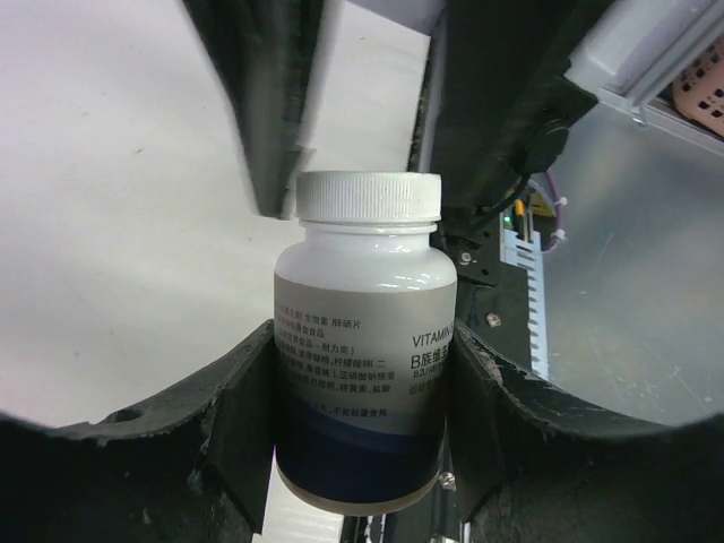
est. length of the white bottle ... 8 cm
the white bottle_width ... 4 cm
